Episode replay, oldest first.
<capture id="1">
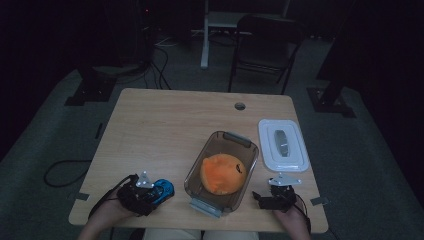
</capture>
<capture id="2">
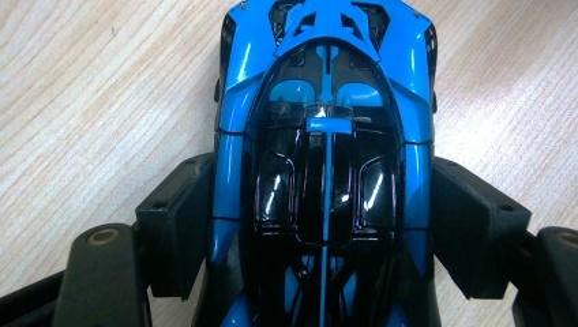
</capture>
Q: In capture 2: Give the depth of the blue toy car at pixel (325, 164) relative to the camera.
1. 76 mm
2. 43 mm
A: 1
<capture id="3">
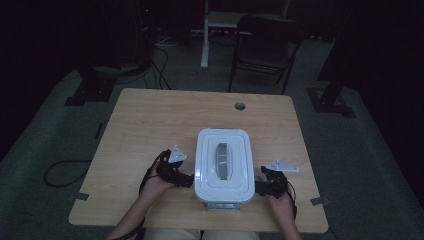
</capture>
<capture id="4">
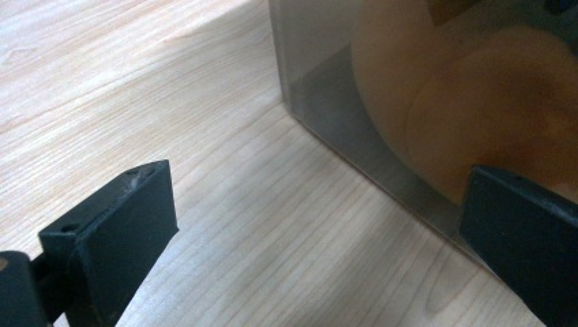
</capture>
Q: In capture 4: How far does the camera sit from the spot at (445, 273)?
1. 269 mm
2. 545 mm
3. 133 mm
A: 3
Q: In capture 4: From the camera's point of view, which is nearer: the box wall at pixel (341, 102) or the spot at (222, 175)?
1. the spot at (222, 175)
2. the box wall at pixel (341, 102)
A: 2
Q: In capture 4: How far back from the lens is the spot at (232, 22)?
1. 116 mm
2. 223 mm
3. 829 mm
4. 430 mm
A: 2
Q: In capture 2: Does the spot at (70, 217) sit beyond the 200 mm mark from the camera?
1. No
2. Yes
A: 1
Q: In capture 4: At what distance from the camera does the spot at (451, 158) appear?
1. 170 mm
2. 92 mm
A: 2
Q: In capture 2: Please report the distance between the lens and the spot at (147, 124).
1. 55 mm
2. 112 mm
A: 2
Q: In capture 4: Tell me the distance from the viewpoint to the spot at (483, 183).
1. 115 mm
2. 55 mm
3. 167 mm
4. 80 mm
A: 4
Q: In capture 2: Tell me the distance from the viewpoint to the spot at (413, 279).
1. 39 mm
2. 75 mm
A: 2
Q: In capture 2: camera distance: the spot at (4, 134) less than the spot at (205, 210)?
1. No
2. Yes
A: 1
